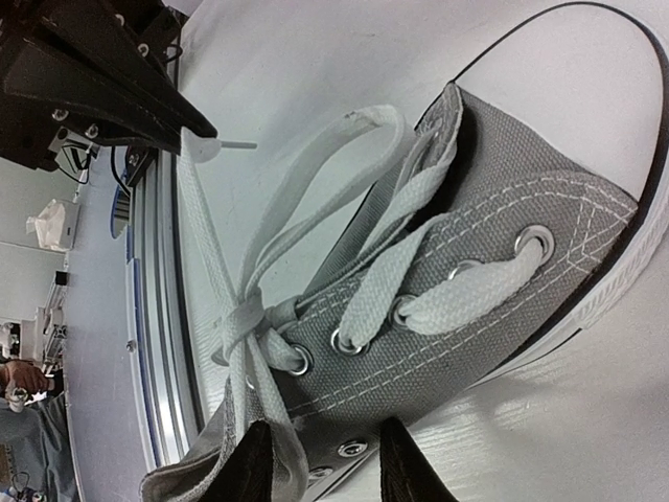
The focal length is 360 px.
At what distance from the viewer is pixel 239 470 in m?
0.068

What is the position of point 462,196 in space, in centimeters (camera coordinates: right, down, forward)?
(3.4, -1.4, 8.5)

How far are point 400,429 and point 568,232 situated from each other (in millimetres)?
63

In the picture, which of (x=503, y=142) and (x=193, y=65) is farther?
(x=193, y=65)

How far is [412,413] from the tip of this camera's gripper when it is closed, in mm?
23

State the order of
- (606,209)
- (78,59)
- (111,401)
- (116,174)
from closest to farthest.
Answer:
(606,209) → (78,59) → (111,401) → (116,174)

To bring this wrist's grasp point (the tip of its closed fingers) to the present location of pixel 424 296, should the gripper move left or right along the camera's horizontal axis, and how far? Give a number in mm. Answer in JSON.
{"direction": "right", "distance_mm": 19}

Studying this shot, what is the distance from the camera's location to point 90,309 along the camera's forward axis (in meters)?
0.444

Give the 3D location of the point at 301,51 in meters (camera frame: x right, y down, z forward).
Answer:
(-0.017, -0.135, 0.219)

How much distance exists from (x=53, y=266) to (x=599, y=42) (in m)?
2.001

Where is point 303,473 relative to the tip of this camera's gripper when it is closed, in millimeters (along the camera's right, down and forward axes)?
(-9, 10, -7)

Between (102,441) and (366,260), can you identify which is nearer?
(366,260)

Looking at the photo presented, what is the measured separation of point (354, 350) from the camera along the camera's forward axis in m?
0.086

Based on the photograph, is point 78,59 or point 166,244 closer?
point 78,59

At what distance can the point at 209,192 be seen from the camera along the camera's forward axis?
261mm

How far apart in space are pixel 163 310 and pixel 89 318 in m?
0.289

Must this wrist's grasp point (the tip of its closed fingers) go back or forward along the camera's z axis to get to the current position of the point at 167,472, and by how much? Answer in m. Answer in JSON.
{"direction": "forward", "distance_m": 0.023}

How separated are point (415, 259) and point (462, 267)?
0.036ft

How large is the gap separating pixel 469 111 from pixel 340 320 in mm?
66

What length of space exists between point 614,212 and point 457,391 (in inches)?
2.41

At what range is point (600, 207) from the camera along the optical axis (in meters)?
0.065

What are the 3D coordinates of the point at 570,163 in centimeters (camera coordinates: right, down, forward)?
(5.5, -2.0, 6.7)

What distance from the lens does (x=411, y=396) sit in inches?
3.40

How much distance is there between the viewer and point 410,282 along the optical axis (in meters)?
0.080

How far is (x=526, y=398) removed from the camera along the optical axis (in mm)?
103

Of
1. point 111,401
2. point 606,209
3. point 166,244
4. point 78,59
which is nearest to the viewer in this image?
point 606,209

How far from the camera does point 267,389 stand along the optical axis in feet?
0.285
